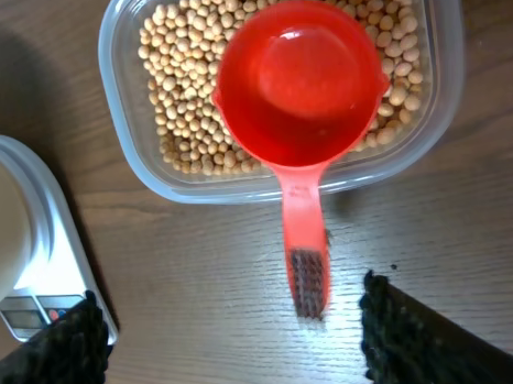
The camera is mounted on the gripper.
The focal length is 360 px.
<question>Are the gripper fingertips closer than 0.15 m to the scale seen at <54, 282>?</question>
<answer>no</answer>
<question>Tell me the up/down offset of the red scoop seen at <302, 119> relative to the end effector's line of sight in the wrist image.</question>
<answer>Measured in the wrist cam image, the red scoop seen at <302, 119>'s vertical distance from the end effector's aim line is 0.034 m up.</answer>
<question>Do we move right or left to line up with the red scoop seen at <302, 119>?</question>
<answer>To grasp the red scoop seen at <302, 119>, the jaws have to slide right.</answer>
<question>find the forward offset of the red scoop seen at <302, 119> from the fingertips along the approach axis</question>
<answer>The remaining forward travel before the fingers are even with the red scoop seen at <302, 119> is 0.088 m.</answer>
